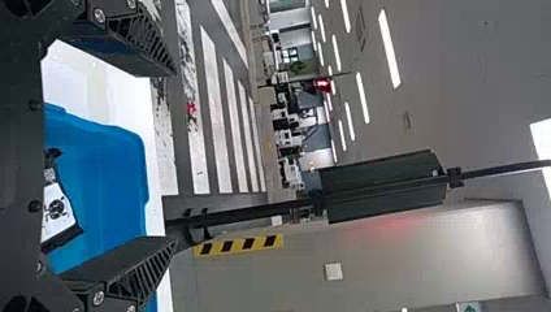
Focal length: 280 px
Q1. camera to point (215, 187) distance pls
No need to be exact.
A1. 11 ft.

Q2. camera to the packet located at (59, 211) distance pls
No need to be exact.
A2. 1 ft.

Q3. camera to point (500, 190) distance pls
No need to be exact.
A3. 8 ft.

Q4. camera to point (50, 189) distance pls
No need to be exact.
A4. 1 ft.

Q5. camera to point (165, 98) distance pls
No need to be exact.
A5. 8 ft.

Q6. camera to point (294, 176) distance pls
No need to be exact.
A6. 31 ft.

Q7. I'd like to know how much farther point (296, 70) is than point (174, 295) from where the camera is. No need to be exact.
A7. By about 19 ft.

